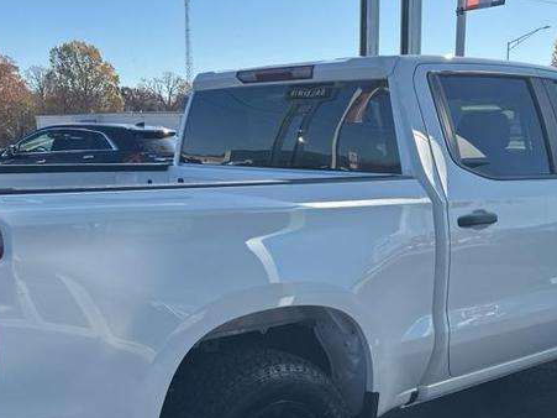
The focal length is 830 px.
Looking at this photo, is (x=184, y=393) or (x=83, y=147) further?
(x=83, y=147)

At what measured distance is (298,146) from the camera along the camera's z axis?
4151 millimetres

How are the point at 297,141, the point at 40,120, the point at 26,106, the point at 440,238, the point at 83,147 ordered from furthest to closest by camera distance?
the point at 26,106, the point at 40,120, the point at 83,147, the point at 297,141, the point at 440,238

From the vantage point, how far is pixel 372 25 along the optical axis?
11924 mm

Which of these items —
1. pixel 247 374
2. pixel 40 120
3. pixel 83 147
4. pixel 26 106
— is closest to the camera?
pixel 247 374

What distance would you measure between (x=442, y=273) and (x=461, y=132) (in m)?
0.76

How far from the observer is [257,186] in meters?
3.01

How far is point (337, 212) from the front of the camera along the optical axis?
10.2 ft

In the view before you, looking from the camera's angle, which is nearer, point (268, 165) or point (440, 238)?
point (440, 238)

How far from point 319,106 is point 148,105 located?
2783 inches

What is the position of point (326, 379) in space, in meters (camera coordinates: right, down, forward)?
(0.18, 0.64, 3.07)

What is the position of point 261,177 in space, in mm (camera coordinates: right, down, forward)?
(-85, -153, 4075)

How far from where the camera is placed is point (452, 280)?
140 inches

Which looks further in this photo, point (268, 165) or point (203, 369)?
point (268, 165)

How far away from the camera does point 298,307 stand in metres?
3.09

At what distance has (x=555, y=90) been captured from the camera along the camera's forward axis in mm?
4416

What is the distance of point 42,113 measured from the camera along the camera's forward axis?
65.4 m

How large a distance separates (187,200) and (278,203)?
1.26 ft

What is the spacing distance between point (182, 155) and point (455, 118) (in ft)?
5.65

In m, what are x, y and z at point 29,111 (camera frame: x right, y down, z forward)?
(-18.63, -7.19, 62.26)

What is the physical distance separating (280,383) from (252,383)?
0.39 ft

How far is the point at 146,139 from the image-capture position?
1324 centimetres

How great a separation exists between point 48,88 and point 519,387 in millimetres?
66990
